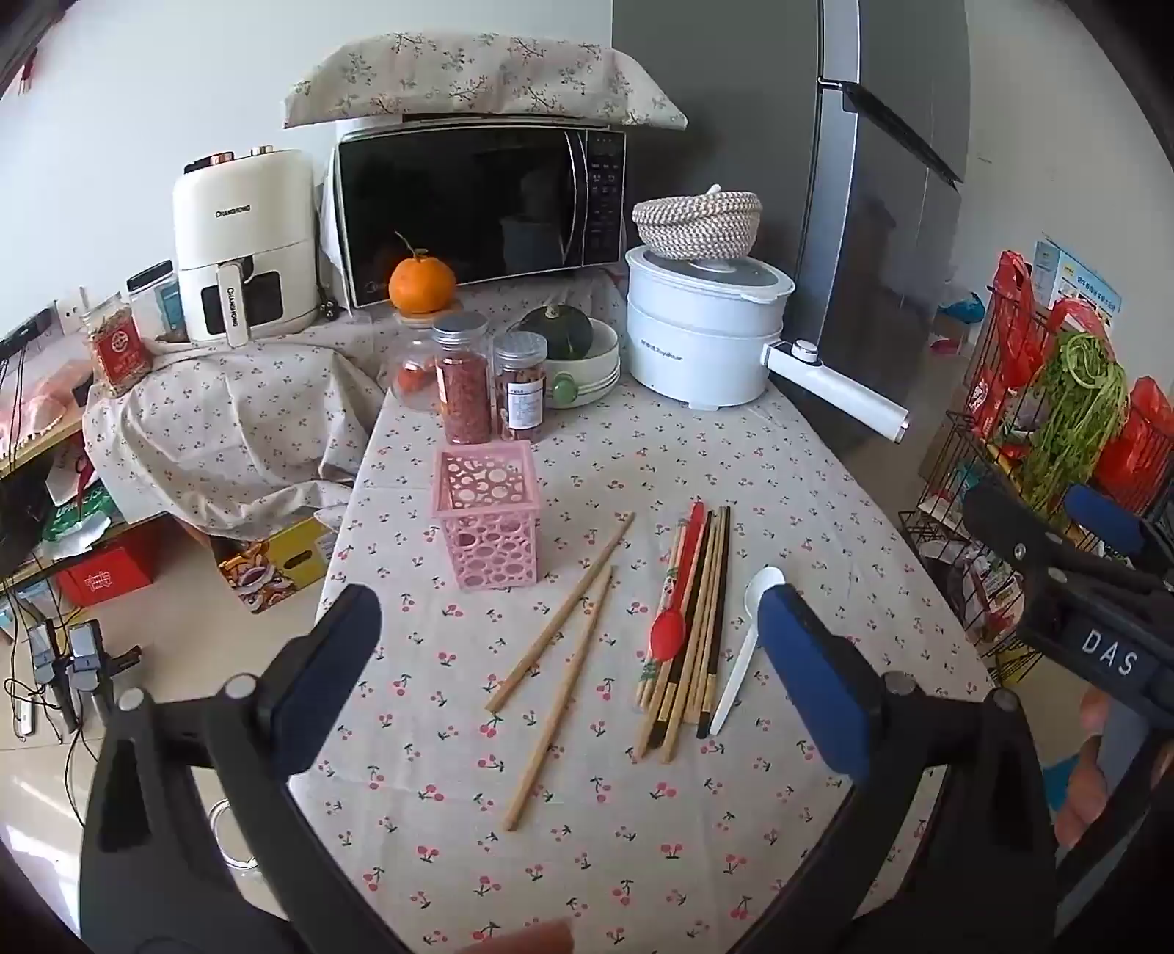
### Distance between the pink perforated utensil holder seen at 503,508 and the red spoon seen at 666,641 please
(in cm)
15.7 cm

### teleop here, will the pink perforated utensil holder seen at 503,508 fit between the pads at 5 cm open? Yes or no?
no

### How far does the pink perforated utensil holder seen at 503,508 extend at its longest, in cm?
11.8 cm

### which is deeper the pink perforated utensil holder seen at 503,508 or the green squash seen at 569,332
the green squash

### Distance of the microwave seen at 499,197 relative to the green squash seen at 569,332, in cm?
24.2 cm

